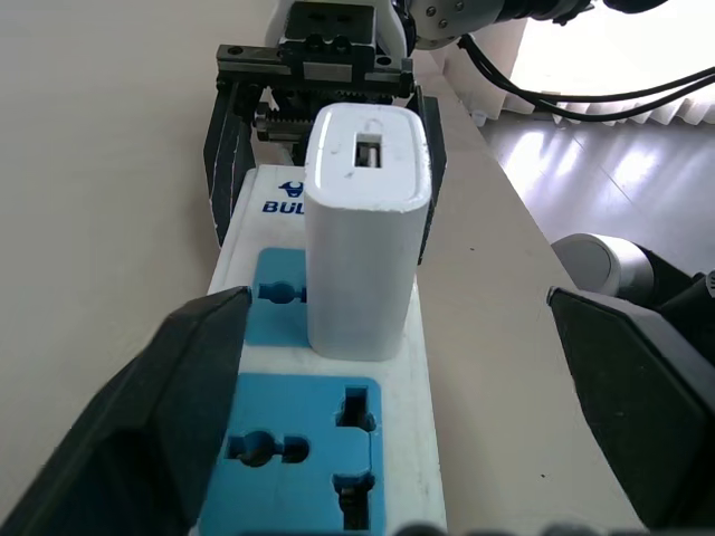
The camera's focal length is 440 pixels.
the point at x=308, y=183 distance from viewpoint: 0.087 m.
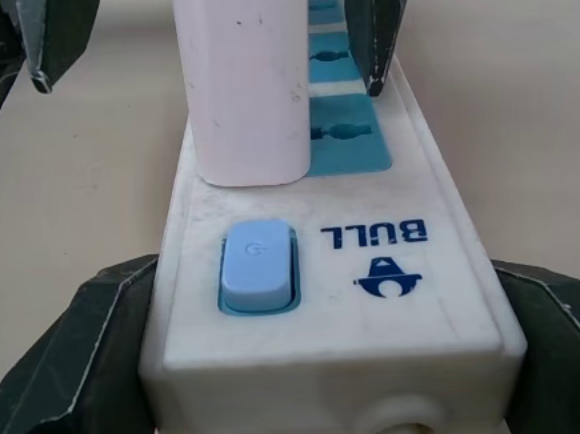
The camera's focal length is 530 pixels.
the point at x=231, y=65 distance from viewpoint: 0.087 m.
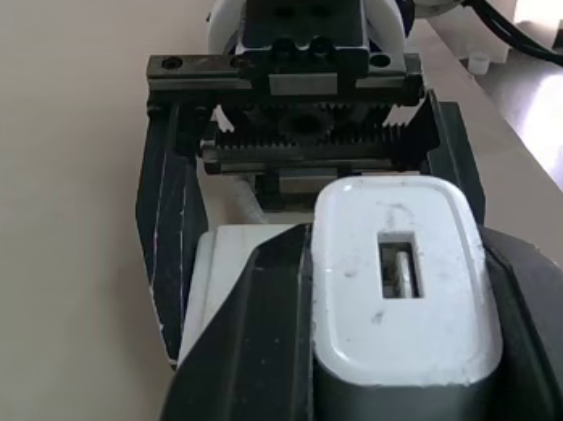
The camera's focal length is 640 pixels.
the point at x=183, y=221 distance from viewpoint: 0.163 m.
